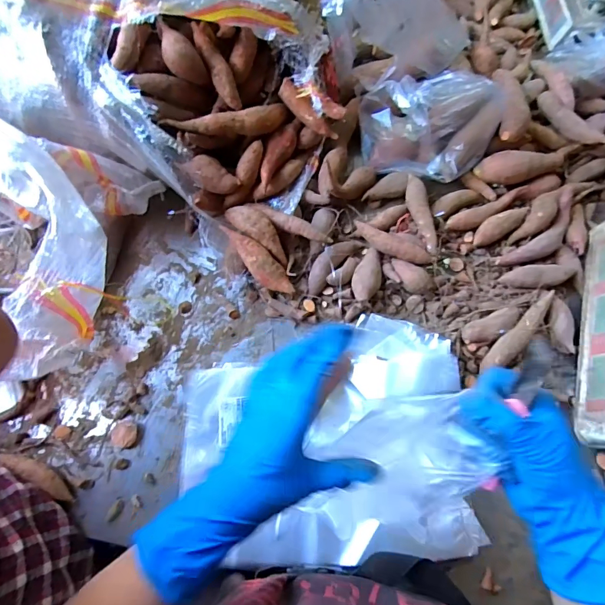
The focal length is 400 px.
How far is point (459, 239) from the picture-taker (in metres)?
0.611

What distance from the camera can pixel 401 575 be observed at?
1.252ft

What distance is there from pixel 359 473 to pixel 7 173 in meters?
0.493

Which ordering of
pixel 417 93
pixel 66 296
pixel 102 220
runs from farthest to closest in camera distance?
pixel 102 220
pixel 417 93
pixel 66 296

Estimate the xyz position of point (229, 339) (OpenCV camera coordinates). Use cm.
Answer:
(-10.1, 5.2, 55.5)

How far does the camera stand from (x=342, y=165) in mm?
624

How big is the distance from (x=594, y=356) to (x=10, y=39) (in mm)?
806

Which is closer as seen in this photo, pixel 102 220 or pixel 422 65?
pixel 102 220

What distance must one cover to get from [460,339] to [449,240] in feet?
0.530

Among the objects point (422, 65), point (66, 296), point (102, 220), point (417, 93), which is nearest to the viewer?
point (66, 296)

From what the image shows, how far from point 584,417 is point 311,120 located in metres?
0.528

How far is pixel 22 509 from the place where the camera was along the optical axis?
17.09 inches

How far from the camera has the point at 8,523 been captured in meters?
0.406

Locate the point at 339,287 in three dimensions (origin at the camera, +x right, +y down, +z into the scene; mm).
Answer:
(51, -21, 554)

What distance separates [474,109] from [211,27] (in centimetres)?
38.4

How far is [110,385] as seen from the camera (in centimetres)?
53.5

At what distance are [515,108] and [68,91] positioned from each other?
2.025 feet

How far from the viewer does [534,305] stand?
1.793 ft

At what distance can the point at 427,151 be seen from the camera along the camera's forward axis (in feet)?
2.089

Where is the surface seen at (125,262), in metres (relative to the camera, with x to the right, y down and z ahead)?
(-0.268, -0.060, 0.606)

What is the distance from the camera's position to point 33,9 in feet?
1.538

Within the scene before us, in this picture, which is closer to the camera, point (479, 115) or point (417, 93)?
point (417, 93)

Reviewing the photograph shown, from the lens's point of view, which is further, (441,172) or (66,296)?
(441,172)
